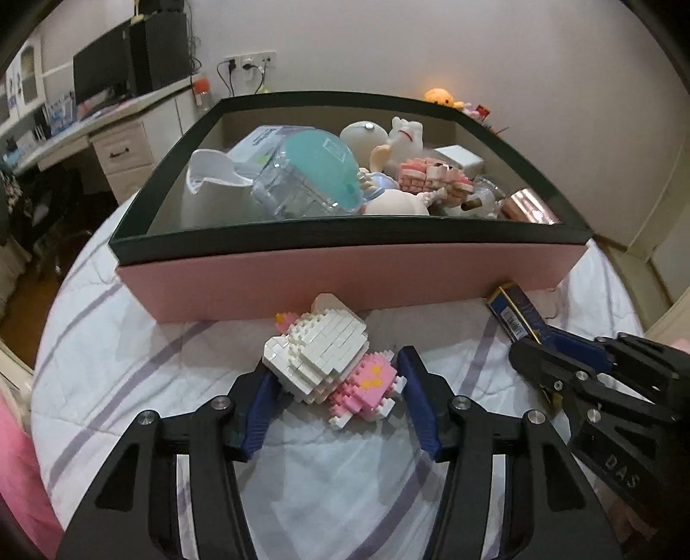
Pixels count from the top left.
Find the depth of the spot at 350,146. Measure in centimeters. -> 18.7
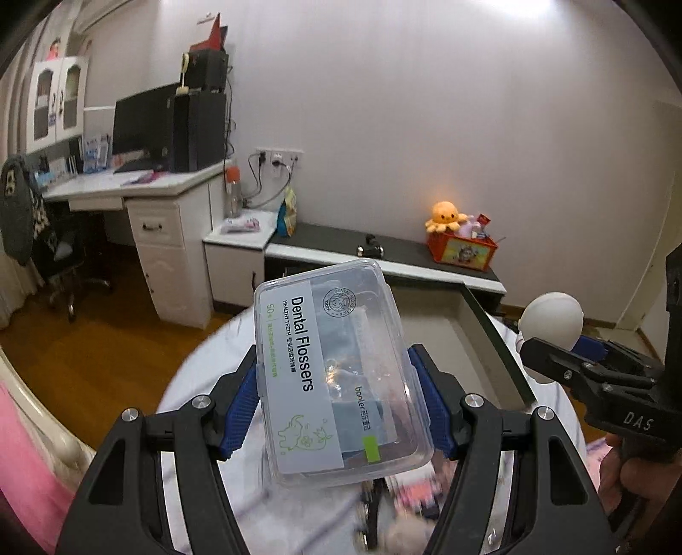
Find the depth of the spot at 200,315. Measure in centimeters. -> 115.8
